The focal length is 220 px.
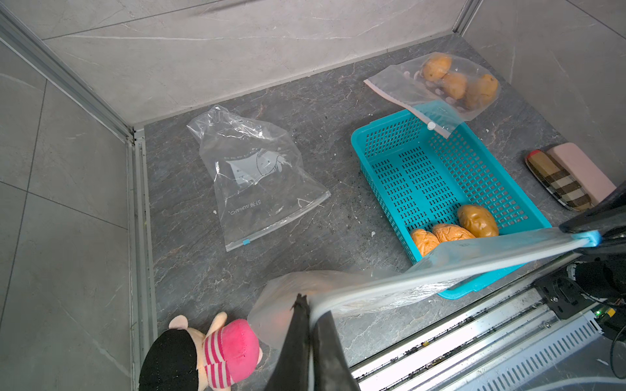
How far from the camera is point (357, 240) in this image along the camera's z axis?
1.634ft

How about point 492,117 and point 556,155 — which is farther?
point 492,117

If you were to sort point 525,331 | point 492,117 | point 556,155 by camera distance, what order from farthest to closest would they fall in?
point 492,117, point 556,155, point 525,331

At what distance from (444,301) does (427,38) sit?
0.817 m

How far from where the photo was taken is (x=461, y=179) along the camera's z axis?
0.530 m

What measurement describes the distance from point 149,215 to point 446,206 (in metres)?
0.715

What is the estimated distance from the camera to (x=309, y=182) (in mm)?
547

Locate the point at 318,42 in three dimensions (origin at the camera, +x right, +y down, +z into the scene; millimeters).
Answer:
(18, -415, 670)

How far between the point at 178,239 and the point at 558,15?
1.132 m

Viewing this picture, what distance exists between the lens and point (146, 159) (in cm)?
59.0

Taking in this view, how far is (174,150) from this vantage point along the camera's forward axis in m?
0.602

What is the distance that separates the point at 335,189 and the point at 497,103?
0.574m

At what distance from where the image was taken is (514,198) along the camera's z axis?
0.437 metres

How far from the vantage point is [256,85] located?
2.320 feet

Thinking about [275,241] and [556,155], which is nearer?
[275,241]

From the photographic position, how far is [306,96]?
67.7cm

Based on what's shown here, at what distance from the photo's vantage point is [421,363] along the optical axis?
1.330 ft

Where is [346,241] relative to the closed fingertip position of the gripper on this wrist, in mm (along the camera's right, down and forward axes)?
(78, 66, 401)

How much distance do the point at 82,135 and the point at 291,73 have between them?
56.8cm

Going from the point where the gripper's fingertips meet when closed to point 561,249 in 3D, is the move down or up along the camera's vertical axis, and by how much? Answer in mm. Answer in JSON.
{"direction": "up", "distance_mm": 24}

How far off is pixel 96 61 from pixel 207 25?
0.267m

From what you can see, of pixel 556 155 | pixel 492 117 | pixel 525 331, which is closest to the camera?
pixel 525 331

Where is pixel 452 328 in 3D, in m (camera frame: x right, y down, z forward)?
(0.274, 0.262, 0.429)

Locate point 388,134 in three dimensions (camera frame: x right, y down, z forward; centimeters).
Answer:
(18.6, -12.1, 53.3)

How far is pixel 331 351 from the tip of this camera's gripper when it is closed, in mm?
30

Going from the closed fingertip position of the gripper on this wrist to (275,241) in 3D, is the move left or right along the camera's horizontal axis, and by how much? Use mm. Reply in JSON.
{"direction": "left", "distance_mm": 83}

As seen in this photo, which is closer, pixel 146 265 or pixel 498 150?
pixel 146 265
